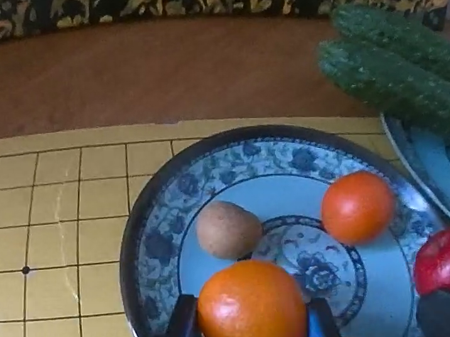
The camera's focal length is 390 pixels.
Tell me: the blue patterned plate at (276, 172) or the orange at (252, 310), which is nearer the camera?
the orange
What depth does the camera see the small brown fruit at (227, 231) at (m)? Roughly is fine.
roughly 0.14 metres
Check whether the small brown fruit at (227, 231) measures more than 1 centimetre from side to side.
yes
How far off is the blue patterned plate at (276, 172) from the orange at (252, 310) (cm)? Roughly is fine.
roughly 10 centimetres
